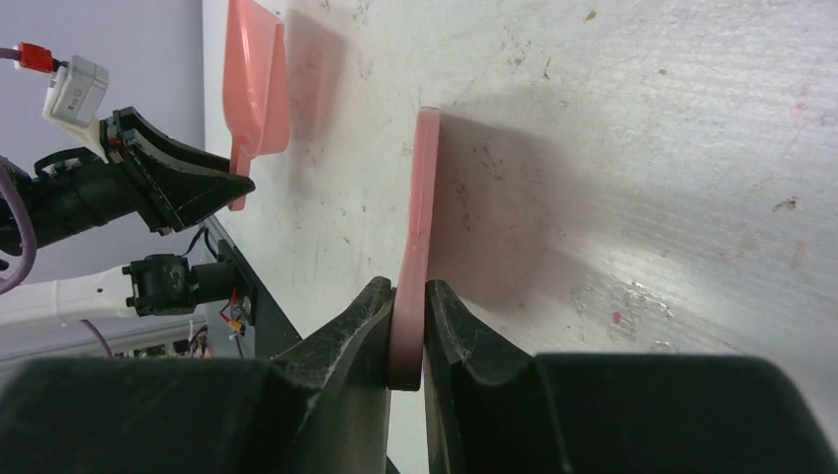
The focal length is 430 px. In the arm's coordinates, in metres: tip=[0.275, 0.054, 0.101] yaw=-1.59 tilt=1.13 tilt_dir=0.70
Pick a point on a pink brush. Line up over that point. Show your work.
Pink brush: at (408, 306)
Going straight down, the gripper lands at: (567, 261)
Error right in the picture ≈ 0.024 m, after correcting for the viewing angle (in raw pixels, the point is left of the landing spot)
Error up in the picture ≈ 0.001 m
Picture right, in the arm's axes = (cos(yaw), sin(yaw)) = (cos(-1.59), sin(-1.59)) = (-0.019, -1.000)
Picture up, in the arm's axes = (-sin(yaw), cos(yaw)) = (1.000, -0.019)
Move = error right × picture right + error up × picture up = 0.024 × (-0.019, -1.000) + 0.001 × (1.000, -0.019) = (0.001, -0.024) m
Goal = tip + move = (0.275, 0.054) + (0.001, -0.024) = (0.276, 0.030) m
Length of the move = √(0.001² + (-0.024)²) = 0.024 m
Lined up already (within 0.02 m)? 0.024 ≥ 0.02, so no
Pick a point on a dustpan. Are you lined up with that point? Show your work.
Dustpan: at (254, 51)
Going straight down, the gripper lands at: (567, 261)
Error right in the picture ≈ -0.278 m
Error up in the picture ≈ 0.151 m
Picture right, in the arm's axes = (cos(yaw), sin(yaw)) = (cos(-1.59), sin(-1.59)) = (-0.019, -1.000)
Picture up, in the arm's axes = (-sin(yaw), cos(yaw)) = (1.000, -0.019)
Move = error right × picture right + error up × picture up = -0.278 × (-0.019, -1.000) + 0.151 × (1.000, -0.019) = (0.156, 0.275) m
Goal = tip + move = (0.275, 0.054) + (0.156, 0.275) = (0.431, 0.329) m
Length of the move = √(0.156² + 0.275²) = 0.316 m
Lined up (within 0.02 m)? 0.316 ≥ 0.02, so no
